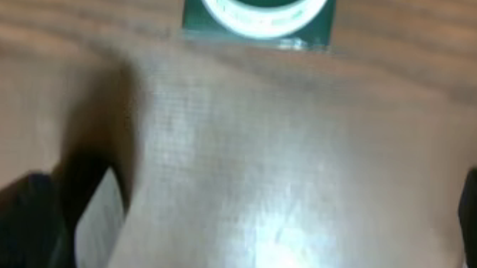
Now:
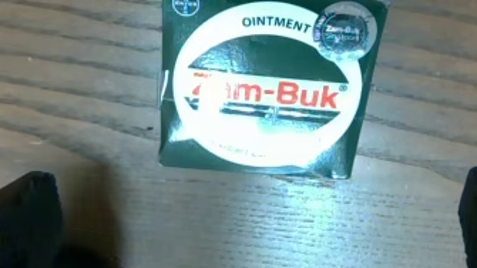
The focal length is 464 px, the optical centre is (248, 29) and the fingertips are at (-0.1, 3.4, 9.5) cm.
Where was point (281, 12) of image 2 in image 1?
out of view
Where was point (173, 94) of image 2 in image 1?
out of view
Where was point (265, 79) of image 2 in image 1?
out of view
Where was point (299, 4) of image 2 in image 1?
out of view
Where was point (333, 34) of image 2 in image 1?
out of view
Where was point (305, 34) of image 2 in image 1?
out of view
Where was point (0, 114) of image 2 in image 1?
[46, 20]
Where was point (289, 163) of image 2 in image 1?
[282, 29]
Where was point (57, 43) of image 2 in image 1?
out of view
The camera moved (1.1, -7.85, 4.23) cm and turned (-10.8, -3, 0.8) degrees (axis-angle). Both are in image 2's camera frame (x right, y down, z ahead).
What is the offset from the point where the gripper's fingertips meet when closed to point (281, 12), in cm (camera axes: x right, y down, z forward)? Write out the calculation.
Match in image 1: out of view, so can't triangulate
Depth ≈ 12.9 cm
Right of the camera = (x − centre x) × depth / focal length = (281 − 248) × 12.9 / 464 = 0.9 cm
Down from the camera = (y − centre y) × depth / focal length = (12 − 29) × 12.9 / 464 = -0.5 cm
From the fingertips = (right, down, depth) − fingertips = (0.9, -0.5, 12.9) − (-0.1, 3.4, 9.5) = (1.0, -3.9, 3.4) cm
Is that point where the fingertips would close? no
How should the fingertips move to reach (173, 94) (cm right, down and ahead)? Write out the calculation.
Match in image 1: out of view, so can't triangulate
Depth ≈ 13.8 cm
Right of the camera = (x − centre x) × depth / focal length = (173 − 248) × 13.8 / 464 = -2.2 cm
Down from the camera = (y − centre y) × depth / focal length = (94 − 29) × 13.8 / 464 = 1.9 cm
From the fingertips = (right, down, depth) − fingertips = (-2.2, 1.9, 13.8) − (-0.1, 3.4, 9.5) = (-2.1, -1.5, 4.3) cm
Is that point where the fingertips would close? no
